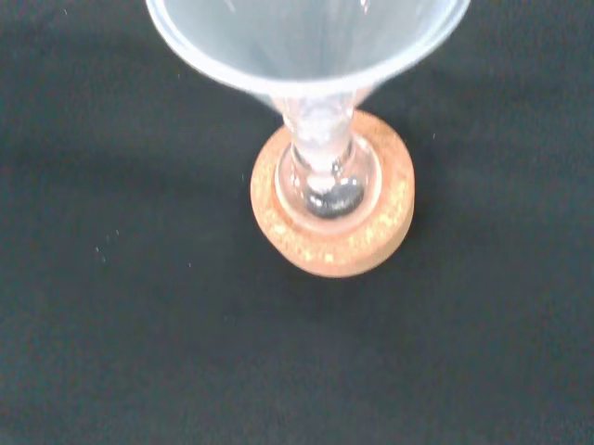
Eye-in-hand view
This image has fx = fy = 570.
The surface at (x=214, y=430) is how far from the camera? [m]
0.272
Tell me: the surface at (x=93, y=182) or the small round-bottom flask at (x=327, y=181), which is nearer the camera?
small round-bottom flask at (x=327, y=181)
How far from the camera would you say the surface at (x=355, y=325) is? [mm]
274
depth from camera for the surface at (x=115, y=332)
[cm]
29.5
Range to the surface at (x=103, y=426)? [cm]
28.2
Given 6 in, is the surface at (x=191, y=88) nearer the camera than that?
Nope
